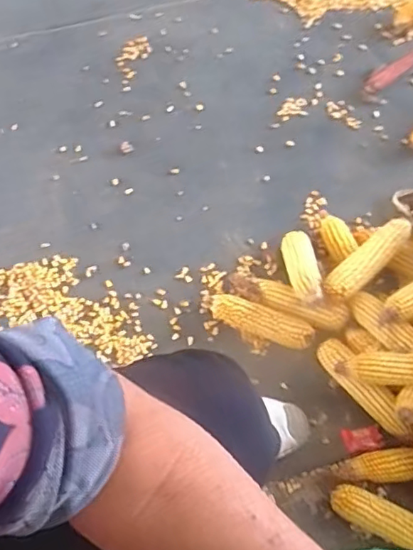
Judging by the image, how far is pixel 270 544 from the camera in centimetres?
25.2

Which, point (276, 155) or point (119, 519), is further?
point (276, 155)

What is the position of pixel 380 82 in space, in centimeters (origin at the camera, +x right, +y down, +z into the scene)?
(33.9, -37.2, 105.3)

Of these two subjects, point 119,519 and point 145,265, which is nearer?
point 119,519

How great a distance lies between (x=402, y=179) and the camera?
0.96 meters

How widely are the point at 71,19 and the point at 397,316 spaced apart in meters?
0.93

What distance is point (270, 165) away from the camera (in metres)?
1.00

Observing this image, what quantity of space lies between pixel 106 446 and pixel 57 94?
3.204 feet

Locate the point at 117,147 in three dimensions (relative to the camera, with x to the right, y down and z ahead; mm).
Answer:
(-167, -239, 1030)

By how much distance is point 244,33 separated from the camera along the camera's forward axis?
114.5cm

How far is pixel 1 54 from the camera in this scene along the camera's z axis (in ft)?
3.78

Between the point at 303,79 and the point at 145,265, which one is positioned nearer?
the point at 145,265

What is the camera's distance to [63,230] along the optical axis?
0.96 m

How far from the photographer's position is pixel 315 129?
102.6 cm

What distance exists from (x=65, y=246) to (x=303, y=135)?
48.5 cm

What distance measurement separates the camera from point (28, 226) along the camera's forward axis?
966 millimetres

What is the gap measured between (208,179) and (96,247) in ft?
0.79

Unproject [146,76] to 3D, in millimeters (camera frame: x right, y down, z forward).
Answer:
(-122, -401, 1112)

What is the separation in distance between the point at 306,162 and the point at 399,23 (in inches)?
15.11

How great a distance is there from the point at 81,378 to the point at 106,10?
1133 millimetres

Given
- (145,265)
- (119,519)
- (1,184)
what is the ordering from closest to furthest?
(119,519) < (145,265) < (1,184)

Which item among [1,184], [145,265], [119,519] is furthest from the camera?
[1,184]

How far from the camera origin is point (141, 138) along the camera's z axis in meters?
1.04
